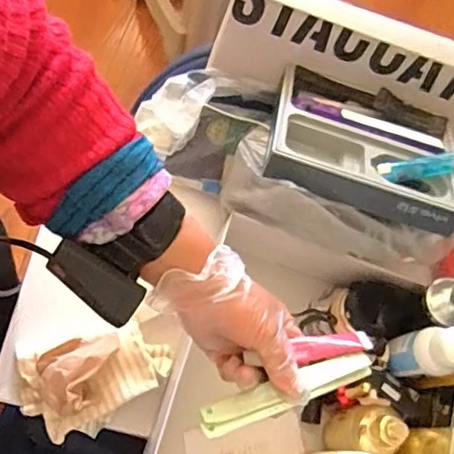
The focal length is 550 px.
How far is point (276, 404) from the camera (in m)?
0.40
